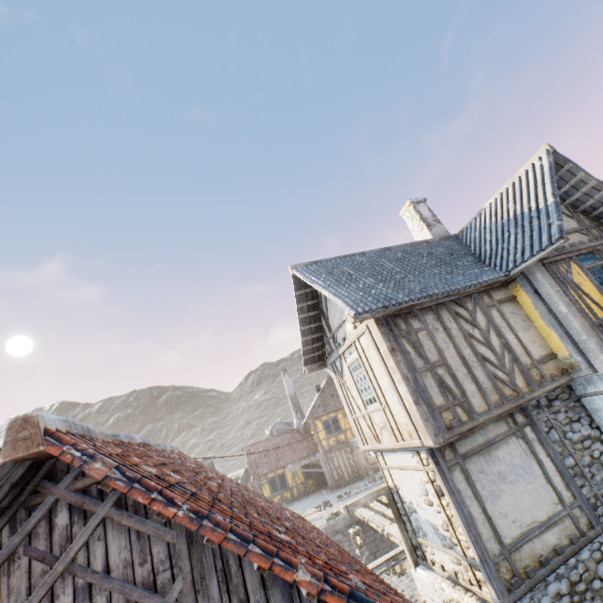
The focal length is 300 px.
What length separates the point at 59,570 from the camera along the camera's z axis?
2.60m

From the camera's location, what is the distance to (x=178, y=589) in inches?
106

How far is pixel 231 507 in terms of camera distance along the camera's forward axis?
3633 mm

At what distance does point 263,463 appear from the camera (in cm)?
2931

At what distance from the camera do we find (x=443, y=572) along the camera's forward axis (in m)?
7.23

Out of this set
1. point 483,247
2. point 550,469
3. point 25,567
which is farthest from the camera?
point 483,247

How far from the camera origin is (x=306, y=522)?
24.0 ft

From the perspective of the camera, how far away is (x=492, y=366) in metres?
7.41

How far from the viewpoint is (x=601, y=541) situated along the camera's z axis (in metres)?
6.47

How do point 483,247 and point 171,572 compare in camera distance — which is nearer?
point 171,572

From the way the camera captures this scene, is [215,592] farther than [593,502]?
No

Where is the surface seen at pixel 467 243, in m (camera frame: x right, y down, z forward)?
(6.22, -2.17, 11.28)

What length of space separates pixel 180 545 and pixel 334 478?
26807 millimetres

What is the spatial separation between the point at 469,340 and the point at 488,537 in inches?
162

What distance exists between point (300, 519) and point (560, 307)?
27.4 ft

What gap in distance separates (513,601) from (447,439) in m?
3.04

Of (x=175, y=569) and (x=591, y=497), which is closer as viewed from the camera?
(x=175, y=569)

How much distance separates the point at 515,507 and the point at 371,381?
3954mm

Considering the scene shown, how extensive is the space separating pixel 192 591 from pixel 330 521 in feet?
60.5

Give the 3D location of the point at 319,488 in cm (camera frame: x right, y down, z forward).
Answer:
(170, 1732, 2792)

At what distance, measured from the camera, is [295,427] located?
32062 mm

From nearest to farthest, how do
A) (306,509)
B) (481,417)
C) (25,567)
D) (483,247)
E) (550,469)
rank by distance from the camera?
(25,567)
(481,417)
(550,469)
(483,247)
(306,509)

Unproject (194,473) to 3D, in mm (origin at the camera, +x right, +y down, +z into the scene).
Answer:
(-1762, 2834, 4969)
